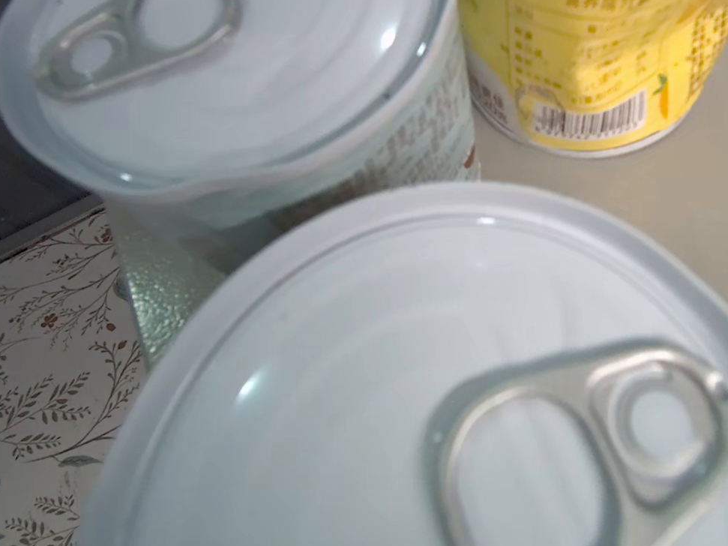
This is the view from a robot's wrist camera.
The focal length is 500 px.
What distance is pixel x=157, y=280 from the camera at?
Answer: 150 millimetres
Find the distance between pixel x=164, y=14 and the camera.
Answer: 92 millimetres
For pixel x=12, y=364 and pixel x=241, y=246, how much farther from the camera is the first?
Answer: 504 millimetres
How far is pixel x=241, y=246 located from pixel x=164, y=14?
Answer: 38 millimetres
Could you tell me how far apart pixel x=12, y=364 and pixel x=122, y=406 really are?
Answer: 130 millimetres
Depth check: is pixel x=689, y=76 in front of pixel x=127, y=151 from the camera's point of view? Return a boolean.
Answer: false
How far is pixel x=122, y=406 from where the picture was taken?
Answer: 546 millimetres
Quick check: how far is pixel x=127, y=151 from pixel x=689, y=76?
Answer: 121 millimetres
